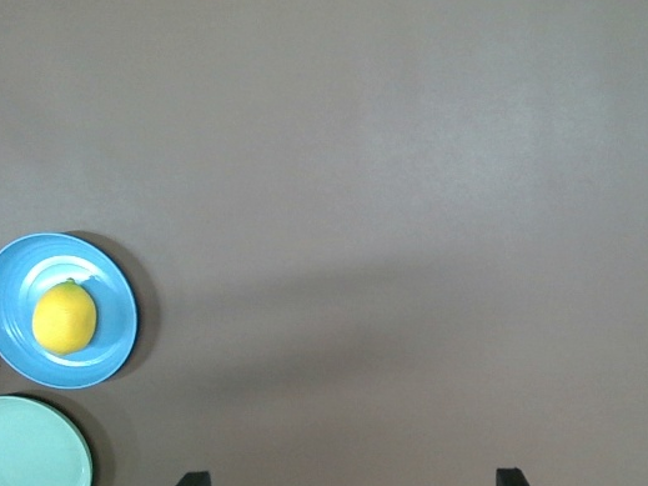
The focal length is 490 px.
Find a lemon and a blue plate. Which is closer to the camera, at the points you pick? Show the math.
Lemon: pixel (63, 316), depth ≈ 55.8 cm
Blue plate: pixel (111, 342), depth ≈ 61.4 cm
Compare the depths: 55.8 < 61.4
Closer to the camera: lemon
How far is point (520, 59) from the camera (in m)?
0.536
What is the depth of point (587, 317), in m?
0.585
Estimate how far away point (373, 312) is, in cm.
59.9
